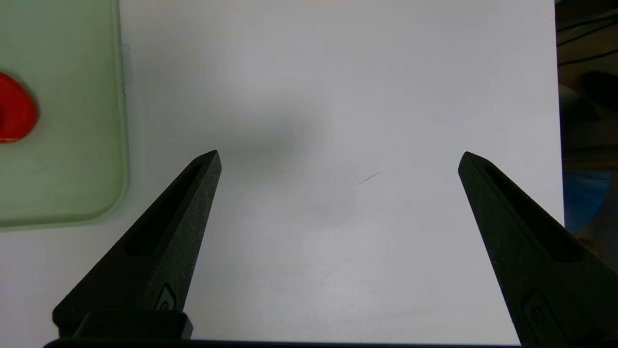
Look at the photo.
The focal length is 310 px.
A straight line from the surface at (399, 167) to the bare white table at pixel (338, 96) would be 85 mm long.
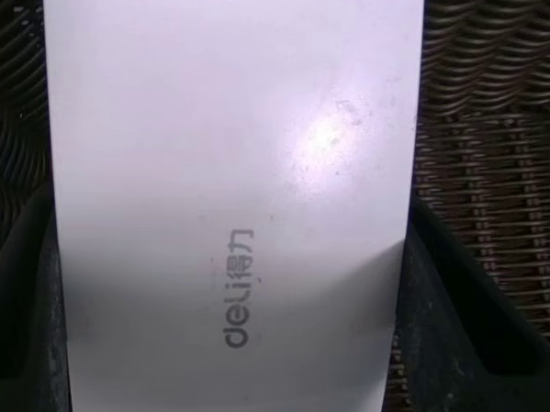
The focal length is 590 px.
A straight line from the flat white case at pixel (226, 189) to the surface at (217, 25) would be 29 mm long.
